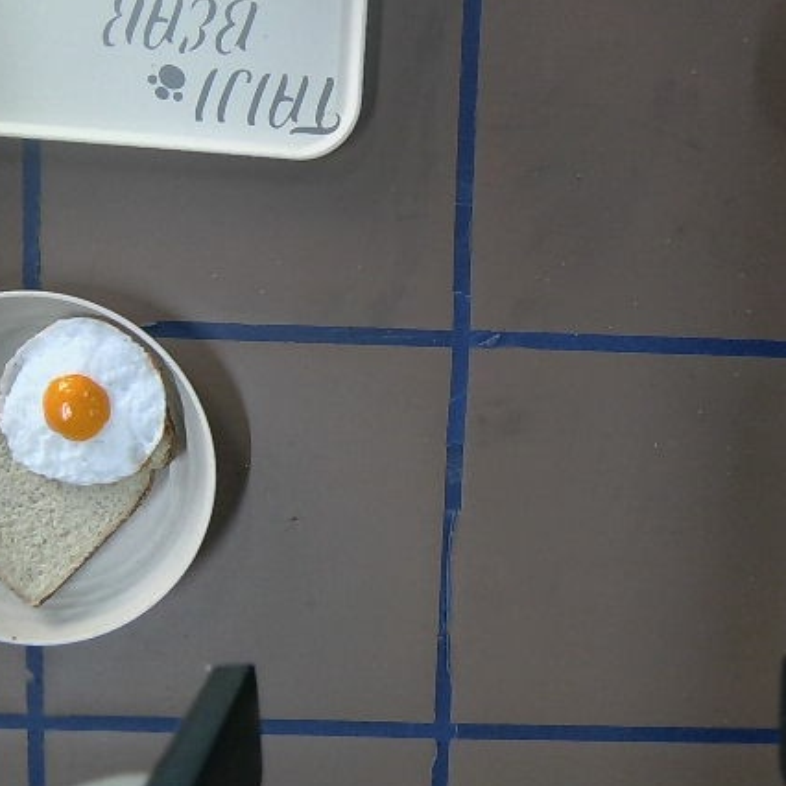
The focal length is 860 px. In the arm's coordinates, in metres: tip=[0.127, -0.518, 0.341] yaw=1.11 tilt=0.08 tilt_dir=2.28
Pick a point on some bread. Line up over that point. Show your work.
Bread: at (34, 526)
Spot straight below the gripper: (456, 444)
Gap right in the image ≈ -0.240 m
Gap up in the image ≈ -0.039 m
Image right, in the arm's axes = (cos(yaw), sin(yaw)) = (cos(1.11), sin(1.11)) = (0.445, 0.896)
Image up, in the arm's axes = (-sin(yaw), cos(yaw)) = (-0.896, 0.445)
Move = gap right * image right + gap up * image up = -0.240 * (0.445, 0.896) + (-0.039) * (-0.896, 0.445) = (-0.072, -0.232) m
Goal = tip + move = (0.127, -0.518) + (-0.072, -0.232) = (0.055, -0.750) m
Distance to move = sqrt((-0.072)^2 + (-0.232)^2) = 0.243 m
Lined up to begin with (within 0.02 m)? 0.243 >= 0.02, so no
